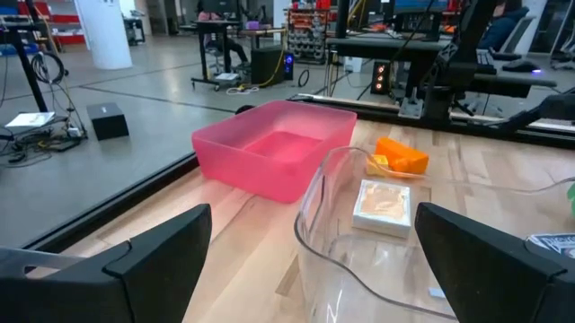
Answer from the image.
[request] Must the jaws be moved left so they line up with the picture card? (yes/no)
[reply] no
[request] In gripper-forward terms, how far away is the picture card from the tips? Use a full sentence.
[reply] Along where the gripper points, the separation between its tips and the picture card is 225mm.
